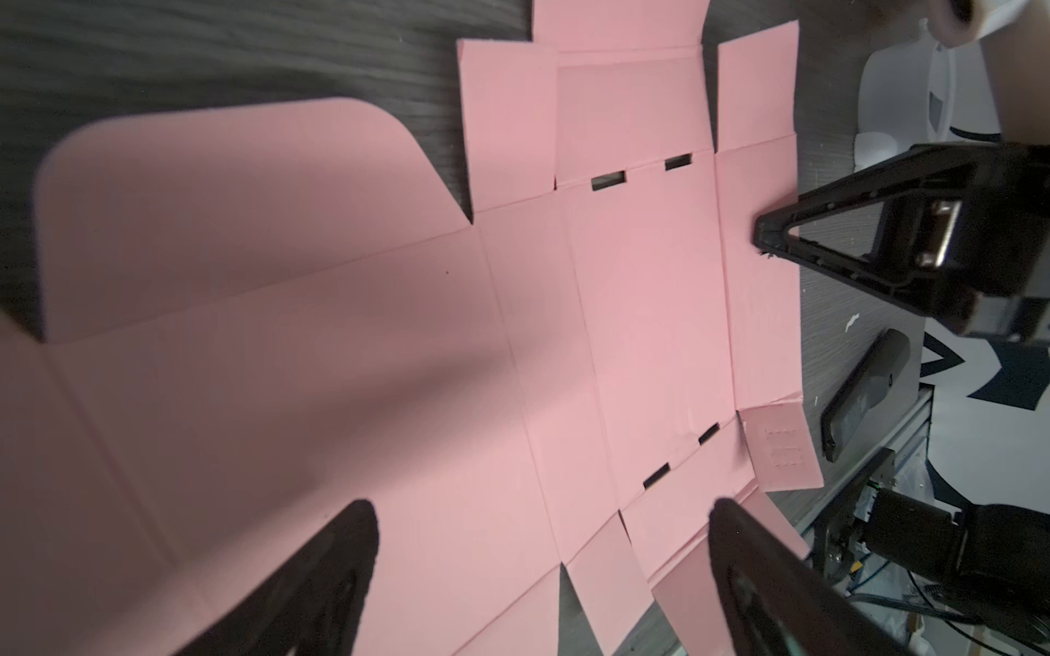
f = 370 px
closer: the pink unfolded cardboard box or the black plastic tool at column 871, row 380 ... the pink unfolded cardboard box
